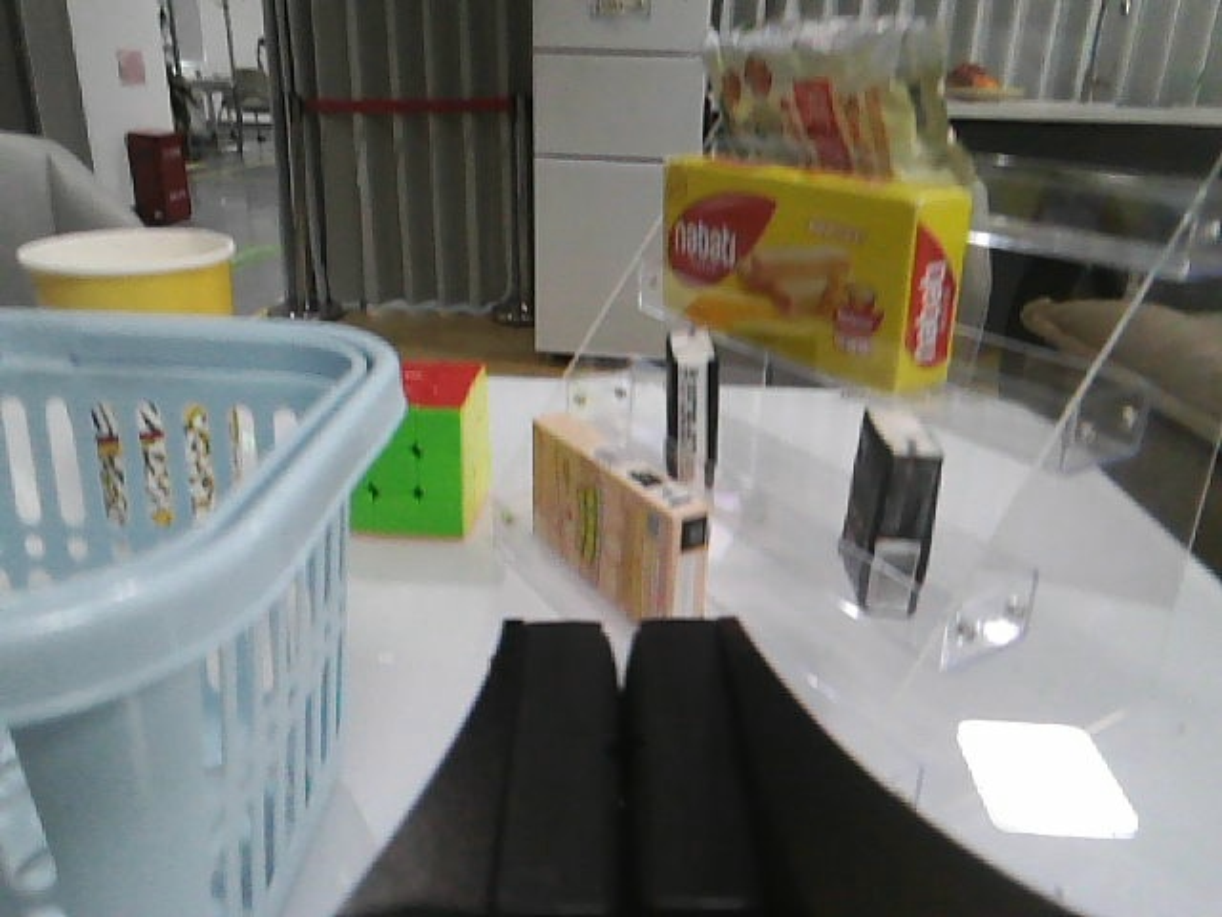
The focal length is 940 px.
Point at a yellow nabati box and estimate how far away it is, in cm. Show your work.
Pixel: (825, 268)
Edge pixels: (800, 361), (820, 175)
Span in pixels = √((820 − 800)² + (361 − 175)²) = 187 px
Actual span ≈ 9.4 cm
Depth = focal length × actual span ÷ span in pixels = 940 × 9.4 ÷ 187 = 47.3 cm
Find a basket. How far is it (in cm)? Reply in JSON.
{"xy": [184, 457], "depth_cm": 39.6}
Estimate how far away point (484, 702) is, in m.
0.10
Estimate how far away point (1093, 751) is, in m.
0.44
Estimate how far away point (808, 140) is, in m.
0.52
